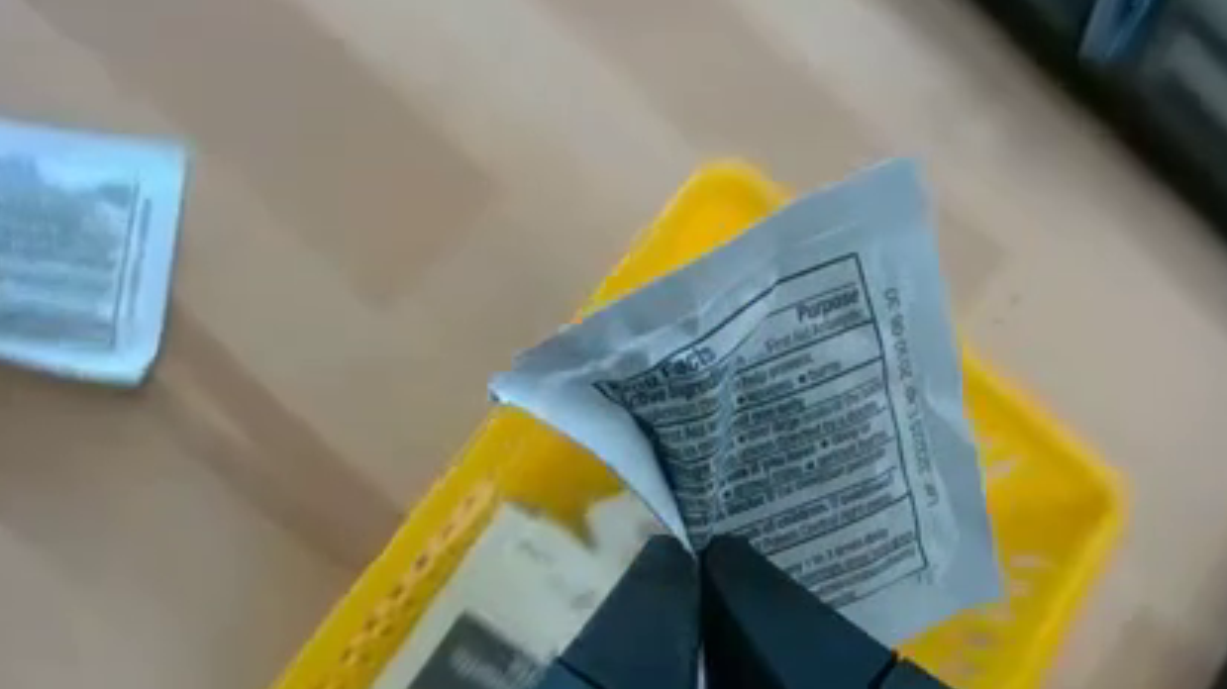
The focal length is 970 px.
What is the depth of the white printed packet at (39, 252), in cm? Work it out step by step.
True span ≈ 5.4 cm
Edges: (17, 364), (64, 131)
Apparent span = sqrt((64 - 17)^2 + (364 - 131)^2) = 238 px
Depth = focal length * true span / apparent span = 970 * 5.4 / 238 = 22.0 cm
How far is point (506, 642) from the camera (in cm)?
20.1
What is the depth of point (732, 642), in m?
0.087
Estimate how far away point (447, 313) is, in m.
0.231
